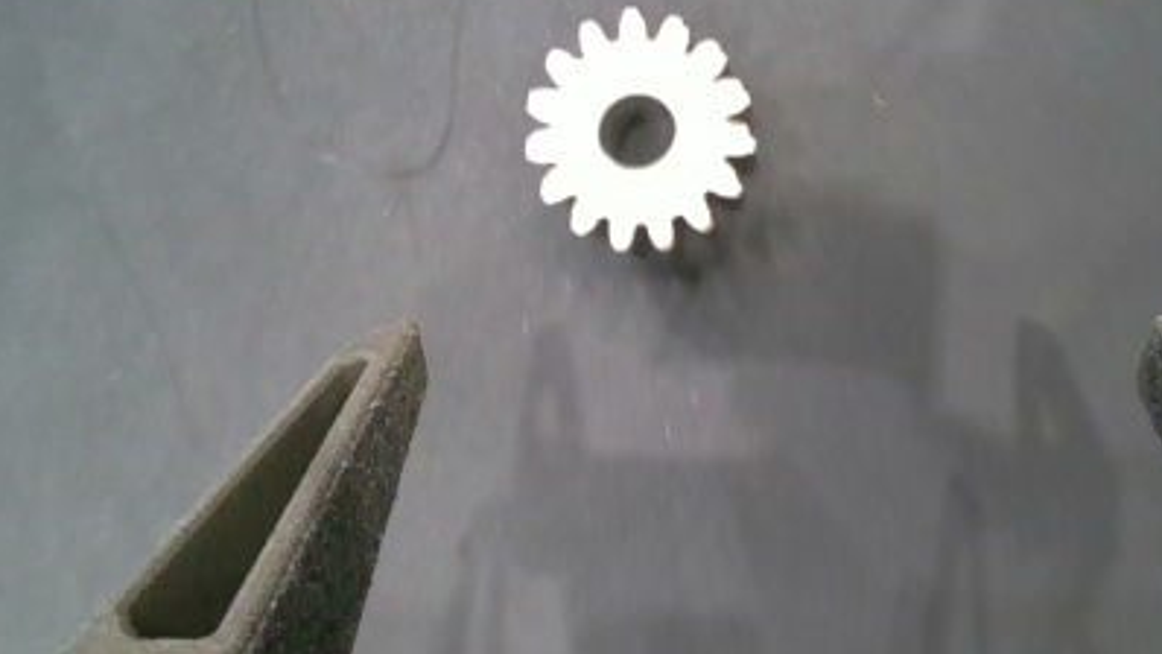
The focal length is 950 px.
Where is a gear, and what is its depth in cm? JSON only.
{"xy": [640, 109], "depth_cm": 18.1}
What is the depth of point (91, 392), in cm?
22.0
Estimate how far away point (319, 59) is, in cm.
20.2
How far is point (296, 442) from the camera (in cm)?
10.2
